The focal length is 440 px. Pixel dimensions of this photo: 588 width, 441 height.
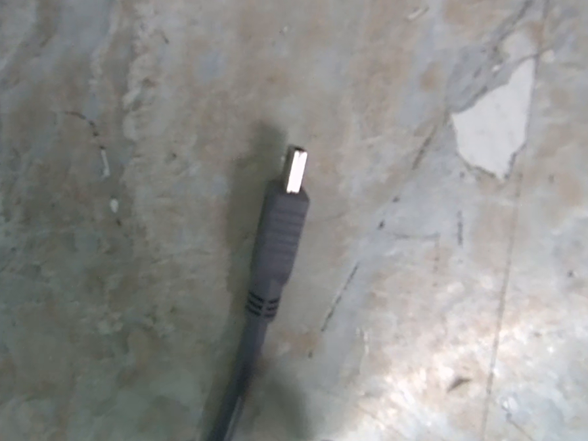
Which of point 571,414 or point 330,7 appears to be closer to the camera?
point 330,7

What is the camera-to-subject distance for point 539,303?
0.100 meters

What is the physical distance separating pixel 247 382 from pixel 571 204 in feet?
0.253

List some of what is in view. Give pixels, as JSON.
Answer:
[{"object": "thin grey rubber cable", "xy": [236, 386]}]

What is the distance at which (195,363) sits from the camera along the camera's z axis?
0.327 feet

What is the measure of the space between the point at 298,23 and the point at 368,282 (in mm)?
52

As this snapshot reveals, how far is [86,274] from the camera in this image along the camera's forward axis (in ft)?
0.307

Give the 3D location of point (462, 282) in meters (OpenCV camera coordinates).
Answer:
(0.035, 0.012, 0.098)

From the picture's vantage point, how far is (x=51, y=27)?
8.2 cm

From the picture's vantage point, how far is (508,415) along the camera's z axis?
0.348ft

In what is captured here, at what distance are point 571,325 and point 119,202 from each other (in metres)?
0.100

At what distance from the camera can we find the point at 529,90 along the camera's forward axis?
0.090 m

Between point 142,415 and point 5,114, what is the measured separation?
0.069m

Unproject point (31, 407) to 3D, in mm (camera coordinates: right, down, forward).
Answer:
(-62, 41, 100)

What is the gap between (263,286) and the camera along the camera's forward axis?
0.306 feet

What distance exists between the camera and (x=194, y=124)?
3.46 inches
